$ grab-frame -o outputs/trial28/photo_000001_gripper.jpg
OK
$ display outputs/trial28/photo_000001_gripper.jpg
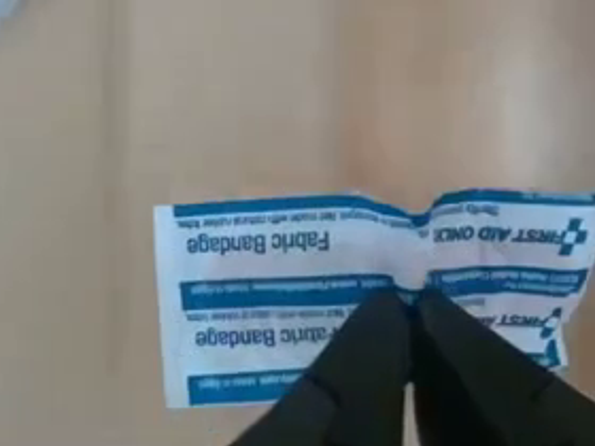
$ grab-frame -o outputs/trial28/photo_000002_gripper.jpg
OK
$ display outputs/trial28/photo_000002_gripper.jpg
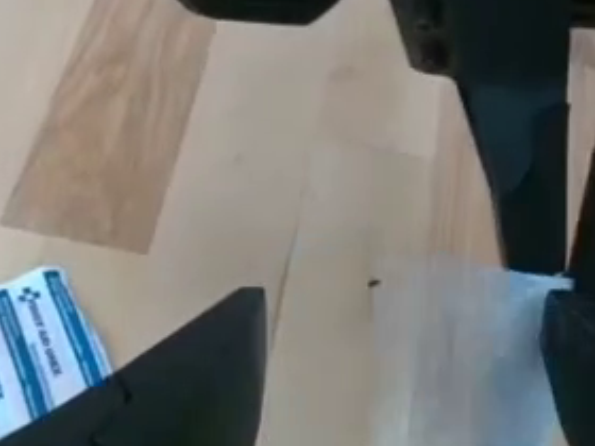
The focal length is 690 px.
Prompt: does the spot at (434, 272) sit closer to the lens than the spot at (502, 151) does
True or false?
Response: False

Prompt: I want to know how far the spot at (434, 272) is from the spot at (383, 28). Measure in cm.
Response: My estimate is 10.3 cm.

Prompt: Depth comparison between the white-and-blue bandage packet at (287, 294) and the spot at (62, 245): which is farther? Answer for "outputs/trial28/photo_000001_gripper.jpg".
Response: The more distant is the spot at (62, 245).

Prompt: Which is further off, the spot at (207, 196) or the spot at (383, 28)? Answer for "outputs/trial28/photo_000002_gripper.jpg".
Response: The spot at (383, 28) is the farther one.

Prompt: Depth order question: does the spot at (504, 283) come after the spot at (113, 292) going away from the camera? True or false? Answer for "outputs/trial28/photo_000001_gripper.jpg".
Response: False

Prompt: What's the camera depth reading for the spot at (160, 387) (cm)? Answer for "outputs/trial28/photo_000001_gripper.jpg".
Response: About 14.7 cm from the camera.

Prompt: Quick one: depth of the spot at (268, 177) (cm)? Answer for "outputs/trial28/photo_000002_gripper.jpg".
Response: About 23.3 cm from the camera.

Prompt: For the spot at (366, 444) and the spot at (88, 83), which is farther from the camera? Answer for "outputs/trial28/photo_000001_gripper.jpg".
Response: Looks like the spot at (88, 83).

